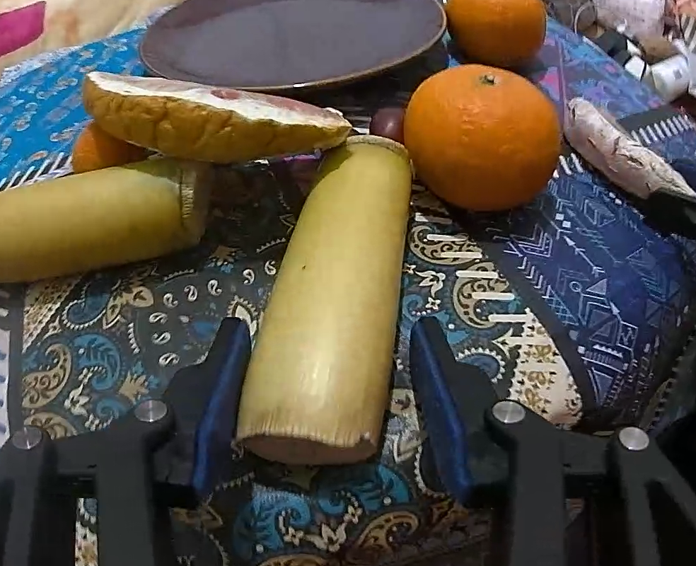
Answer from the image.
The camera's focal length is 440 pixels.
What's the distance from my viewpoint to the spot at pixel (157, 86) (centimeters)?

13 centimeters

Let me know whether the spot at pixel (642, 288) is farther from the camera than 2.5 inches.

Yep

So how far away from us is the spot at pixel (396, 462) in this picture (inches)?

4 inches

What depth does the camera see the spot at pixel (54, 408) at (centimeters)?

12 centimeters

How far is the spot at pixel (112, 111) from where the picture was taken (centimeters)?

12 centimeters

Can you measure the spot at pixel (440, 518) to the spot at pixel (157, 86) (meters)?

0.17 meters

